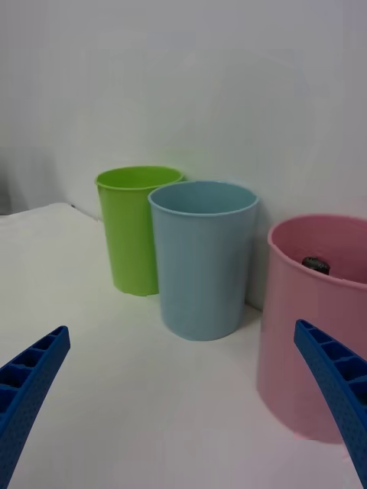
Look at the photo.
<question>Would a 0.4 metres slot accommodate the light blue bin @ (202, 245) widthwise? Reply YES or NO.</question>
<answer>YES</answer>
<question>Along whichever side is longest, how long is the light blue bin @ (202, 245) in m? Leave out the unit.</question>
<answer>0.264</answer>
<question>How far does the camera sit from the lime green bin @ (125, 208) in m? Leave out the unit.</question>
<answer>0.505</answer>
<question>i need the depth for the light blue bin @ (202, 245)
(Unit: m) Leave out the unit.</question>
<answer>0.406</answer>
